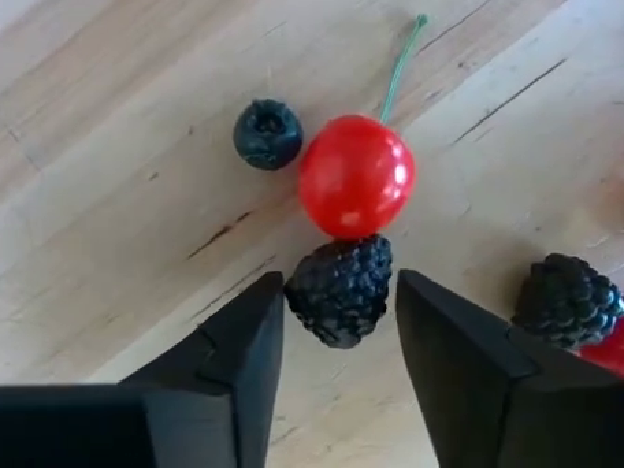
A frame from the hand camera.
- Would a ruler show the bumpy dark toy blackberry at x=340, y=290 as wider than 6.1 centimeters? Reply YES or NO.
- NO
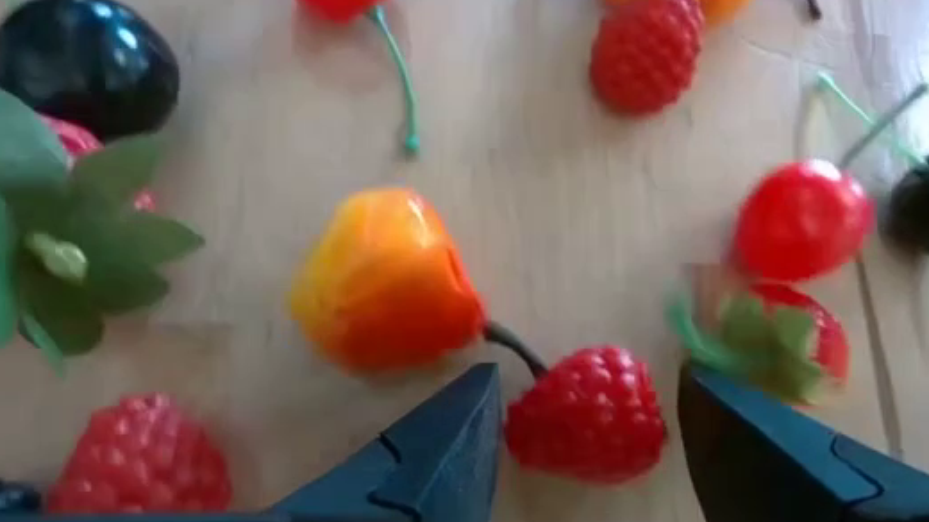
- Would a ruler show the red raspberry at x=586, y=415 as wider than 5 centimeters? Reply YES or NO.
- NO
